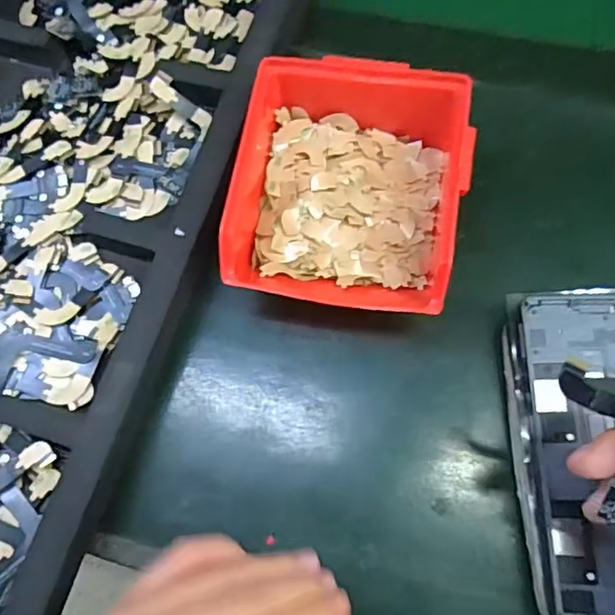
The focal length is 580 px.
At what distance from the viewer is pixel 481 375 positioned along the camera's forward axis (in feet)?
1.092

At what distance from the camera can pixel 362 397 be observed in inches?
12.97

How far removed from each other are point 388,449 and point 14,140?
0.306 meters

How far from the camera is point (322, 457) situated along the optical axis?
322 millimetres

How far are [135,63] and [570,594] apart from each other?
40.4cm

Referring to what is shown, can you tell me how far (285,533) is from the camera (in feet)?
1.023

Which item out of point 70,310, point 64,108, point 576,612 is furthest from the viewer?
point 64,108

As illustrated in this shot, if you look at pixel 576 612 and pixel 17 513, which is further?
pixel 17 513

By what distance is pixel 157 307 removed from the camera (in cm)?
32.2

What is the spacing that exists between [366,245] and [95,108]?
0.674 ft

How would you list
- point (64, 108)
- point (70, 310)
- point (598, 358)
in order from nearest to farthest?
point (598, 358) → point (70, 310) → point (64, 108)

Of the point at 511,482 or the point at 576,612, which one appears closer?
the point at 576,612

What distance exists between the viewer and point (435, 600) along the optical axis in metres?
0.297

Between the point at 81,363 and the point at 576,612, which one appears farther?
the point at 81,363

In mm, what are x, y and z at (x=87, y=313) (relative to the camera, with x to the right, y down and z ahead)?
(-130, 4, 341)

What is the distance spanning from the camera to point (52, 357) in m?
0.331

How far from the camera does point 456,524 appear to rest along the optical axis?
0.308 metres

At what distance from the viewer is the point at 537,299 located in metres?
0.313

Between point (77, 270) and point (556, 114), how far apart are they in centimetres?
32.6

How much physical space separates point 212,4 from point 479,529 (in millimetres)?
380

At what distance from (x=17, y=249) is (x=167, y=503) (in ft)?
0.588

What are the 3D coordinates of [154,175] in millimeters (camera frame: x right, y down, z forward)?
(-98, -84, 369)

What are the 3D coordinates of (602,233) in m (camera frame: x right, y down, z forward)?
(0.184, -0.046, 0.360)
